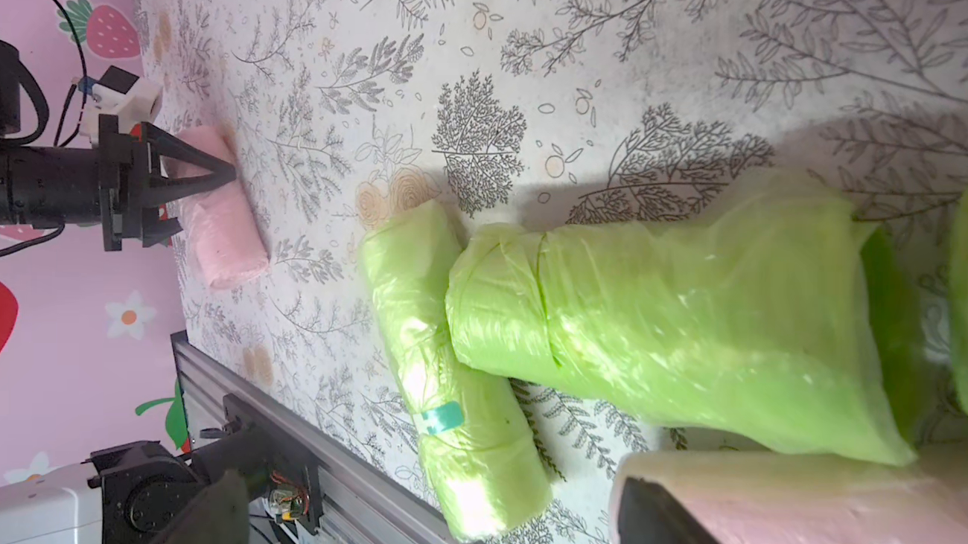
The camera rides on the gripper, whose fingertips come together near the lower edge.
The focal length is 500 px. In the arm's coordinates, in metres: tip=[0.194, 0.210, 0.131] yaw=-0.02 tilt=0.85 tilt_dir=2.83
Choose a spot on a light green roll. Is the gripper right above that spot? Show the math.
Light green roll: pixel (702, 321)
Where the gripper would land: (626, 375)
Error right in the picture ≈ 0.019 m
Error up in the picture ≈ 0.021 m
Picture right, in the arm's axes = (cos(yaw), sin(yaw)) = (cos(-0.02), sin(-0.02)) = (1.000, -0.020)
Picture up, in the arm's axes = (-sin(yaw), cos(yaw)) = (0.020, 1.000)
Move = error right · picture right + error up · picture up = 0.019 · (1.000, -0.020) + 0.021 · (0.020, 1.000) = (0.019, 0.021) m
Target = tip + move = (0.194, 0.210) + (0.019, 0.021) = (0.213, 0.231) m
Length of the move = √(0.019² + 0.021²) = 0.028 m
Lined up (within 0.02 m)? 0.028 ≥ 0.02, so no
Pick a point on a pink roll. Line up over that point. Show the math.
Pink roll: pixel (225, 255)
Where the gripper would land: (626, 375)
Error right in the picture ≈ -0.363 m
Error up in the picture ≈ -0.049 m (measured parallel to the ground, though from here the point appears above the landing spot)
Picture right, in the arm's axes = (cos(yaw), sin(yaw)) = (cos(-0.02), sin(-0.02)) = (1.000, -0.020)
Picture up, in the arm's axes = (-sin(yaw), cos(yaw)) = (0.020, 1.000)
Move = error right · picture right + error up · picture up = -0.363 · (1.000, -0.020) + (-0.049) · (0.020, 1.000) = (-0.364, -0.042) m
Target = tip + move = (0.194, 0.210) + (-0.364, -0.042) = (-0.170, 0.168) m
Length of the move = √((-0.364)² + (-0.042)²) = 0.366 m
Lined up before the move (within 0.02 m)? 0.366 ≥ 0.02, so no
